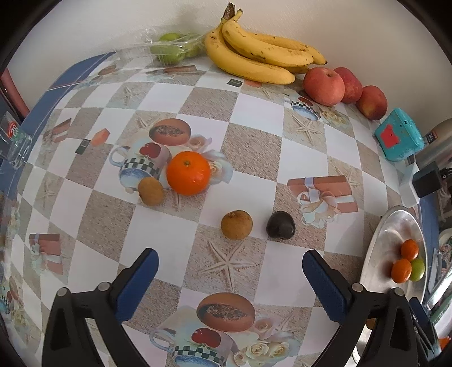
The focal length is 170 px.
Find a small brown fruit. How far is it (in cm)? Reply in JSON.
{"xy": [237, 222], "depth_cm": 13.8}
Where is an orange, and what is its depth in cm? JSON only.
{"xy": [189, 170], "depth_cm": 13.8}
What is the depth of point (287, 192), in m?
0.174
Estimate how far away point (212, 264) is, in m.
0.145
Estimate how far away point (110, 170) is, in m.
0.163
